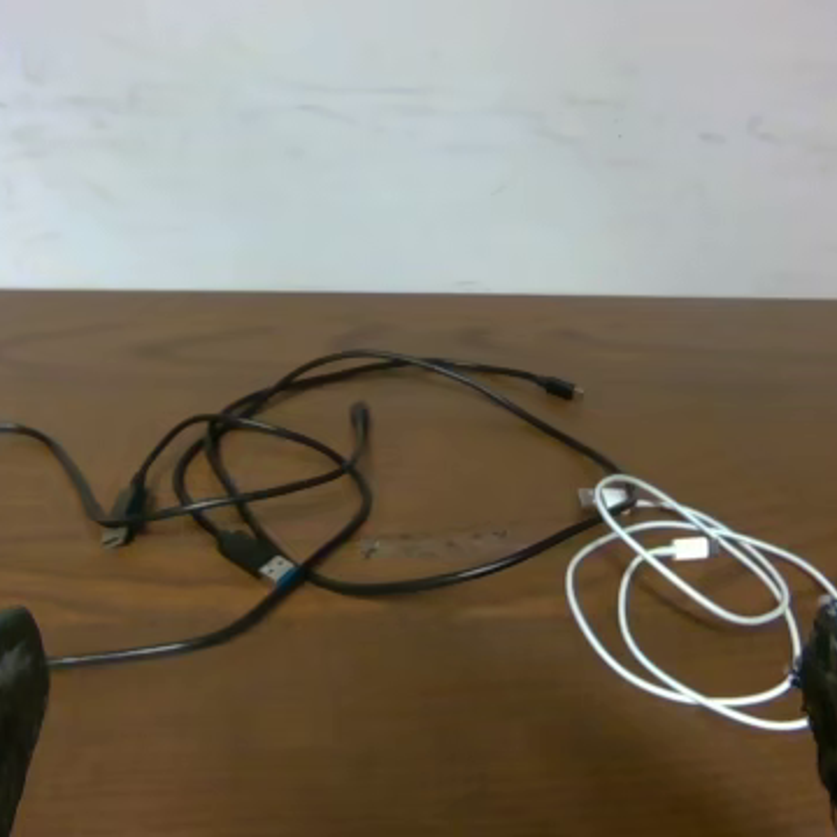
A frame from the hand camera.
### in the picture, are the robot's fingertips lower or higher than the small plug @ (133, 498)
The robot's fingertips are lower in the picture.

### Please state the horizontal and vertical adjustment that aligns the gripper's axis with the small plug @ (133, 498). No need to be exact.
Move the gripper 0.14 m to the left and 0.12 m down.

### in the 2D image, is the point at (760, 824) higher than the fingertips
No.

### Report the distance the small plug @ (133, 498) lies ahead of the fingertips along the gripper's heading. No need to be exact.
The small plug @ (133, 498) is 0.25 m ahead.

